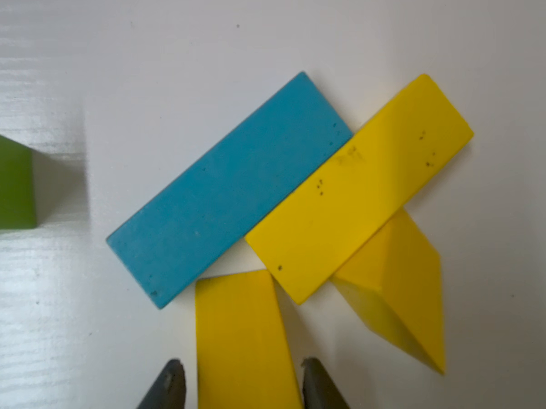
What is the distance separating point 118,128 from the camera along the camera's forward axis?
11.4cm

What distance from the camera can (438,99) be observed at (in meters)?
0.124

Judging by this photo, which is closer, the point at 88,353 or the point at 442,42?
the point at 88,353

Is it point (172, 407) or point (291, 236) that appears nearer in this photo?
point (172, 407)

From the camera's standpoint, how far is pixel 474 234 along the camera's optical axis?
0.141 meters

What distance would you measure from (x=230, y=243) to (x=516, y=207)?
126mm

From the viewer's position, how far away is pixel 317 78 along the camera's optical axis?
5.16 inches

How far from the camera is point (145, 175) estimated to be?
11.5 cm

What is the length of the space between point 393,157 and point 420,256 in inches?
1.38

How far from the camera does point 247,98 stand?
0.408ft

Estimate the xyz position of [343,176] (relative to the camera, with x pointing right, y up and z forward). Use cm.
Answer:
(2.5, 0.9, 11.6)

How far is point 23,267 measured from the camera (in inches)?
4.10

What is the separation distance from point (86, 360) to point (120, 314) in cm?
2.0

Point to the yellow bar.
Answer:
(249,376)

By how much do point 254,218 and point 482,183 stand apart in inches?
4.04

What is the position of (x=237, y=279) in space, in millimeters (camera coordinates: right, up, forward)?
(-14, -26, 114)

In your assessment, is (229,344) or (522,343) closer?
(229,344)

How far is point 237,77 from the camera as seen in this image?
0.407 feet
